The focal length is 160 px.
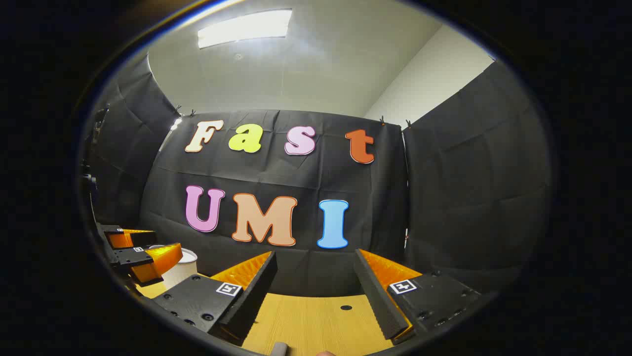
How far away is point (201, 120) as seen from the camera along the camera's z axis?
1.175m

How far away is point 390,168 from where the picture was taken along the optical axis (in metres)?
1.090

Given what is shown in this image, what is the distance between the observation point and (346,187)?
1.019m

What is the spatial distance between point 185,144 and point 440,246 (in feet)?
6.953

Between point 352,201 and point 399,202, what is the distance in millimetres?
358

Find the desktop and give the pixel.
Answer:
(316,321)

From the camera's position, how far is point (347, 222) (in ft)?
3.056

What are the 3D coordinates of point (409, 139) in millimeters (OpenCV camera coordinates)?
(809, -423, 1172)

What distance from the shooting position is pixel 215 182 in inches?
37.02

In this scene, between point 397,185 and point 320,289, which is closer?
point 320,289

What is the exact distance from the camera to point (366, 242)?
34.72 inches

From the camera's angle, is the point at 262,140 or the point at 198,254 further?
the point at 262,140

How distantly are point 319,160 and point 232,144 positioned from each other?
697mm

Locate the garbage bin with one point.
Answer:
(182, 269)

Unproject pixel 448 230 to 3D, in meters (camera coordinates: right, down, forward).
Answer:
(0.742, 0.310, 0.628)

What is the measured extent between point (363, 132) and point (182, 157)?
1.569 metres

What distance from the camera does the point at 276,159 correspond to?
3.467ft

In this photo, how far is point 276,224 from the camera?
34.73 inches
